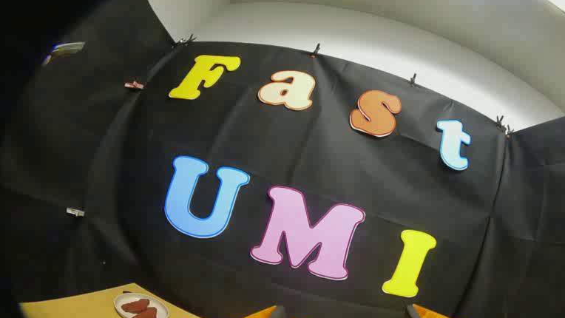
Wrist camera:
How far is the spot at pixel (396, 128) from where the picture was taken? 0.890 m
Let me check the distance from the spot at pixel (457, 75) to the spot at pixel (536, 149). 0.831 m
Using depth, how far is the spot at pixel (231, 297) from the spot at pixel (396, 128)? 0.968 m
